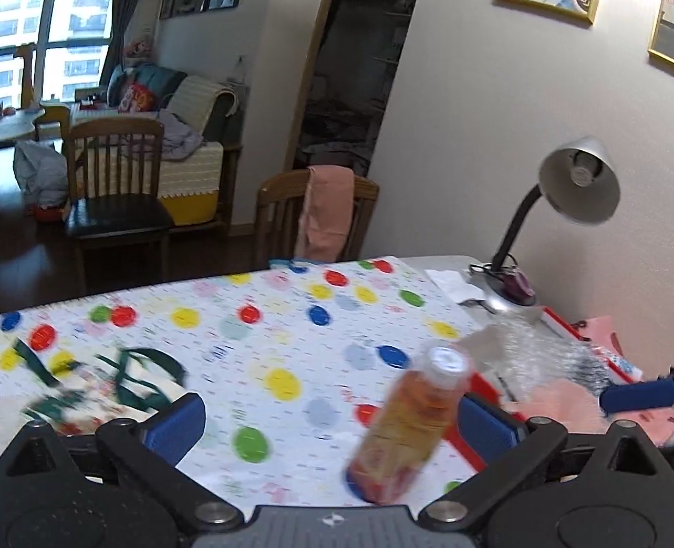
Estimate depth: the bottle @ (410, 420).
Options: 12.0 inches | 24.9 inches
12.0 inches
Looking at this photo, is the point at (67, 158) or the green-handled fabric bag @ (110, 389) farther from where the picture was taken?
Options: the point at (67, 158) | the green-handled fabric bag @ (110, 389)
the point at (67, 158)
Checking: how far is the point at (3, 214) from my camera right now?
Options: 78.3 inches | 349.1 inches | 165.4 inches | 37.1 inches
78.3 inches
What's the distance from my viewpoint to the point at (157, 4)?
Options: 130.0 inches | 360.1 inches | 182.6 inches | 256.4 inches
130.0 inches
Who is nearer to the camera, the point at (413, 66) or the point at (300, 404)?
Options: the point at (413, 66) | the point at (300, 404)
the point at (300, 404)
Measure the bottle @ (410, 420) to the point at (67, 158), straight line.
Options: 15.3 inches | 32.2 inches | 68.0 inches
68.0 inches
